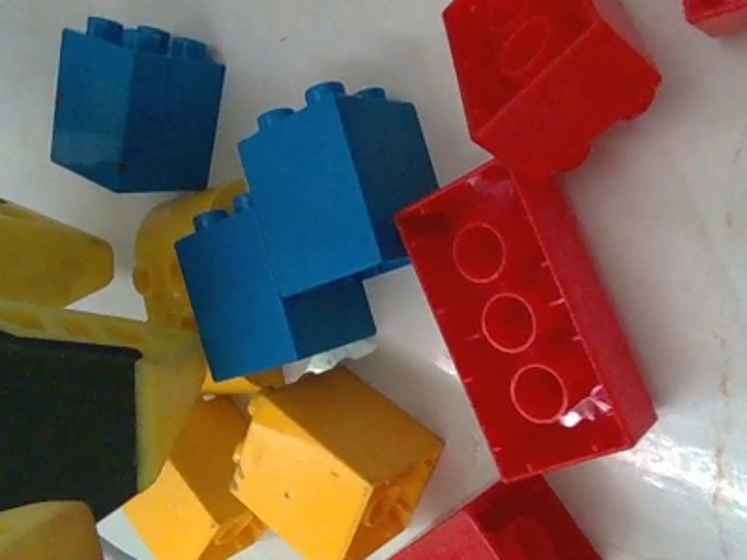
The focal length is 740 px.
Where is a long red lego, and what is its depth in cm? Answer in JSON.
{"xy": [545, 364], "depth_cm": 15.3}
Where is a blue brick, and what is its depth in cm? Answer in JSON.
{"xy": [139, 90], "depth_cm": 19.4}
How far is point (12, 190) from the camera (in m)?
0.281
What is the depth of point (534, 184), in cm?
15.3
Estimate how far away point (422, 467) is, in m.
0.187
